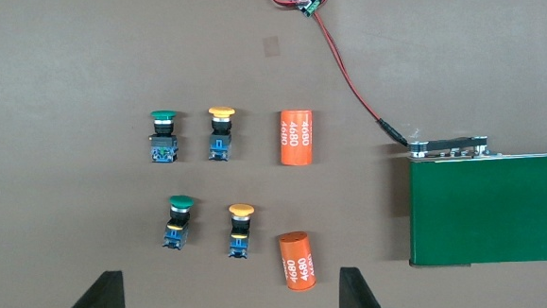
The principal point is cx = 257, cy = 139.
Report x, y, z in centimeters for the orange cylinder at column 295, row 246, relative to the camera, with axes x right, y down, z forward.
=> 5.7, 15.9, 54.5
